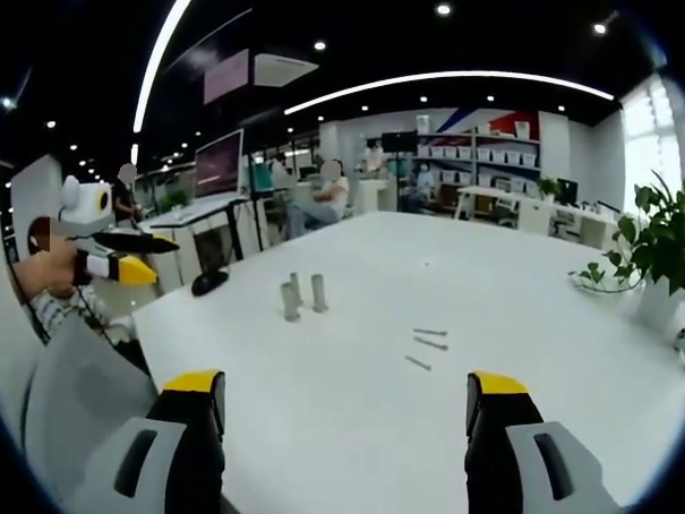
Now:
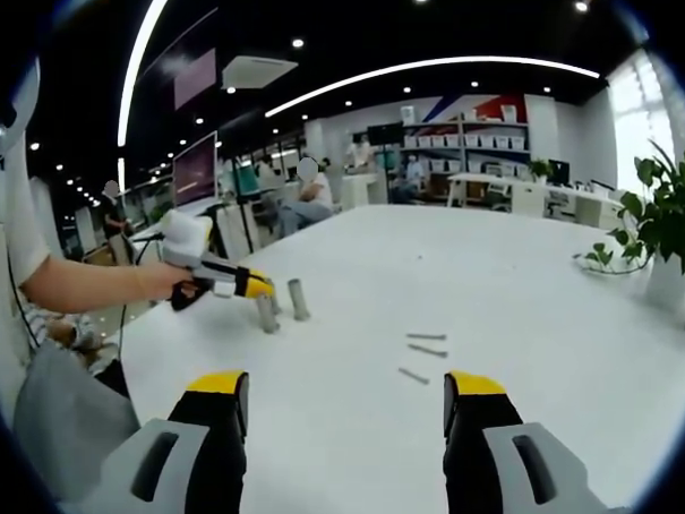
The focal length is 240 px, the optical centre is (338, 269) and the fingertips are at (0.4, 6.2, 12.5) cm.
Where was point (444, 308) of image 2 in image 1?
[447, 309]
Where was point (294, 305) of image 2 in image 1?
[315, 297]
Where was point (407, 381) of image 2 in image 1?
[413, 368]
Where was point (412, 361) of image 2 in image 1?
[417, 351]
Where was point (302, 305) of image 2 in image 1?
[322, 298]
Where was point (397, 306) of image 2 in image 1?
[406, 305]
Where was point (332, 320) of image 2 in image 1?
[347, 313]
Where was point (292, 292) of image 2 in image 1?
[314, 286]
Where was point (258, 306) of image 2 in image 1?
[282, 296]
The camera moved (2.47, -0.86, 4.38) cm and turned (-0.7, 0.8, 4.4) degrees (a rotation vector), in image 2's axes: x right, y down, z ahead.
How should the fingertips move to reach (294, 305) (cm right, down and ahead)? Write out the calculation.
In image 1: (315, 297)
Lens distortion: small
Without the rotation = (315, 297) rotated by (0.7, -0.8, -4.4) degrees = (314, 296)
Disparity in x = 314 − 294 = 20 px
Pixels from centre = 314 − 338 = -24 px
Depth = (focal length × move right − pixels from centre × move ahead) ÷ disparity = (240 × 2.47 − (-24) × 4.38) ÷ 20 = (592.8 − (-105.12)) ÷ 20 = 697.92 ÷ 20 = 34.9 cm
Right of the camera = (x − centre x) × depth ÷ focal length = (294 − 338) × 34.9 ÷ 240 = -6.4 cm
Down from the camera = (y − centre y) × depth ÷ focal length = (305 − 269) × 34.9 ÷ 240 = 5.2 cm
Offset = (right, down, depth) − fingertips = (-6.4, 5.2, 34.9) − (0.4, 6.2, 12.5) = (-6.8, -1.0, 22.4) cm
Would closing now pinch that exact spot? no
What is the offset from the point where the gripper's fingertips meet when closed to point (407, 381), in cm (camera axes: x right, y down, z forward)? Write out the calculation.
In image 1: (413, 368)
Lens distortion: too large to triangulate
Depth by eye ≈ 23.2 cm
Right of the camera ≈ 7.5 cm
Down from the camera ≈ 12.1 cm
Offset = (right, down, depth) − fingertips = (7.5, 12.1, 23.2) − (0.4, 6.2, 12.5) = (7.1, 5.9, 10.7) cm
Would closing now pinch that exact spot? no
